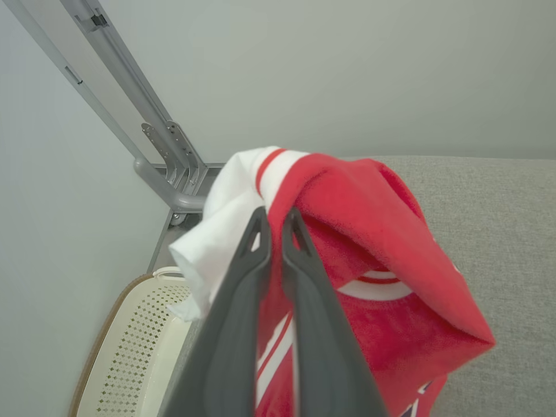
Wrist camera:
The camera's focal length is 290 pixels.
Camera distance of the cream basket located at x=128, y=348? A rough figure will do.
497 millimeters
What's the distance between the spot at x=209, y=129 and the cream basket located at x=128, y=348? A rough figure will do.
450 millimeters
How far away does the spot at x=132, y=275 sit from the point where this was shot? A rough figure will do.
538 millimeters
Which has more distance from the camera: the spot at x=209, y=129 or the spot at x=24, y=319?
the spot at x=209, y=129
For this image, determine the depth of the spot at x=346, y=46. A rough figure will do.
417 millimeters
